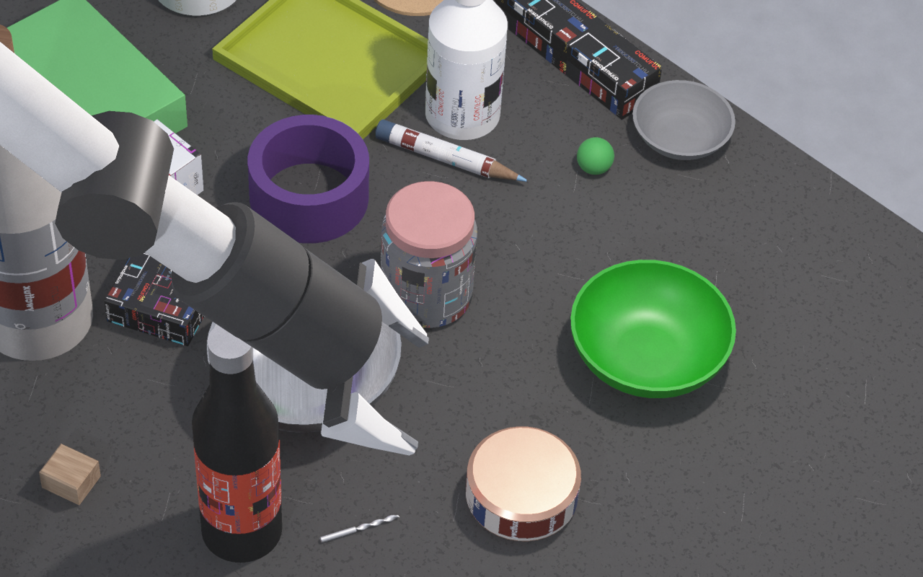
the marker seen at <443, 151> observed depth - 1.90 m
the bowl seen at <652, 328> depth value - 1.81 m
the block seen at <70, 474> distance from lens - 1.68 m
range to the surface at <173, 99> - 1.89 m
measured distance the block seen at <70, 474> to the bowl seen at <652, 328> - 0.47 m
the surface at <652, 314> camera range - 1.82 m
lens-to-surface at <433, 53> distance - 1.87 m
